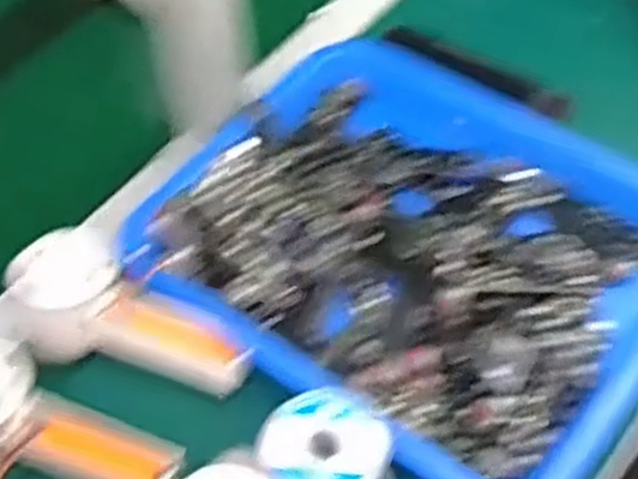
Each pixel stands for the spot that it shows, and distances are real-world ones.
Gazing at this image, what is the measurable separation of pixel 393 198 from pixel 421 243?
44 mm

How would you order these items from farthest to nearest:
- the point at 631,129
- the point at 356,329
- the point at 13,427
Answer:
the point at 631,129
the point at 356,329
the point at 13,427

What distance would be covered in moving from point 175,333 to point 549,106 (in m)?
0.33

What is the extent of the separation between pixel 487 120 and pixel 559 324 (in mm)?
187

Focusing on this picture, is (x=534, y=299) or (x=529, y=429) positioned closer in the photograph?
(x=529, y=429)

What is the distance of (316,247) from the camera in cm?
64.2

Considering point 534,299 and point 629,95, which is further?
point 629,95

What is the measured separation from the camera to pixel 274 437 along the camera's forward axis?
1.676 feet

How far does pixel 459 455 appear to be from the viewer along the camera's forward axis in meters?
0.54

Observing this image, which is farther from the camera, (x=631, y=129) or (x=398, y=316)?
(x=631, y=129)

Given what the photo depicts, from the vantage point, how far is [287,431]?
513 mm

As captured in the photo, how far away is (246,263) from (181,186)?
0.07 m

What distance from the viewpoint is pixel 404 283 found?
0.62 metres

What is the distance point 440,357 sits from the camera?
0.58 m

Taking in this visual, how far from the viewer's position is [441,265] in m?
0.63

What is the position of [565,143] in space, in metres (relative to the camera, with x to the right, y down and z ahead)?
(0.179, -0.069, 0.705)

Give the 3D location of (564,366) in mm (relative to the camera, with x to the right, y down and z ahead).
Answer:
(148, 77, 579)

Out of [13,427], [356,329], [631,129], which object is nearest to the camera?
[13,427]

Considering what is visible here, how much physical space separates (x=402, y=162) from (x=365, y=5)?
8.01 inches

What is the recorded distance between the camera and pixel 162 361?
588 mm

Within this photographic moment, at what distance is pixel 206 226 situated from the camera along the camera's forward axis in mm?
642

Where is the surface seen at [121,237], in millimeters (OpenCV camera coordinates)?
(-131, -1, 638)

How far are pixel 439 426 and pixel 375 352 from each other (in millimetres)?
69
